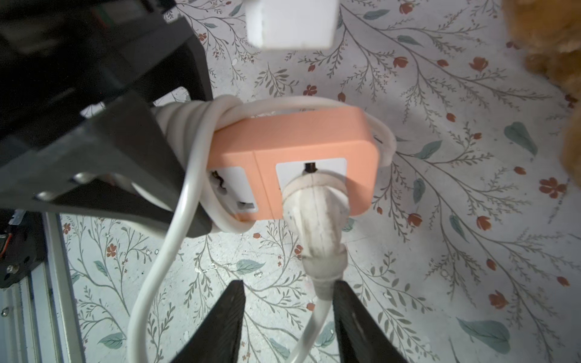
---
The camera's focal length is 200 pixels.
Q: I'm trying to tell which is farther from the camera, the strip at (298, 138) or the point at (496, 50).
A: The point at (496, 50)
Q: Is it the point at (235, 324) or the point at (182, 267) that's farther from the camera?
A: The point at (182, 267)
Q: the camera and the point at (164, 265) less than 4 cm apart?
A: No
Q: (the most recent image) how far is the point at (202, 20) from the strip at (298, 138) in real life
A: Approximately 36.5 cm
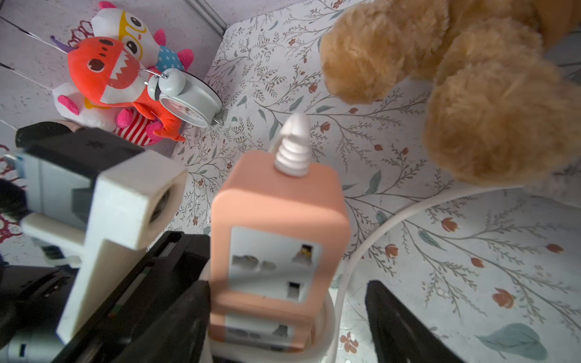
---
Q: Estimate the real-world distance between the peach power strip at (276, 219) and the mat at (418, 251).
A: Approximately 18.1 cm
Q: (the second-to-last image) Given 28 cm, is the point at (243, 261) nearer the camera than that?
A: Yes
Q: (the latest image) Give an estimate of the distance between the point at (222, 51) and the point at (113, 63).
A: Approximately 26.0 cm
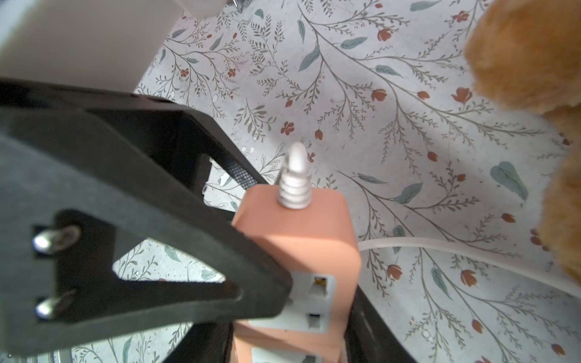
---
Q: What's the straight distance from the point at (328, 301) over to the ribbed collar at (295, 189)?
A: Approximately 3.9 cm
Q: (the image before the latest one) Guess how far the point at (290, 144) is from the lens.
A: Approximately 7.8 cm
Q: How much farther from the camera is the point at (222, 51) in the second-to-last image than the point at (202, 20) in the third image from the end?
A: 21.6 cm
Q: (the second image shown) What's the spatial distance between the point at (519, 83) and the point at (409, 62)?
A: Approximately 6.9 cm
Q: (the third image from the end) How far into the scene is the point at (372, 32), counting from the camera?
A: Approximately 25.4 cm
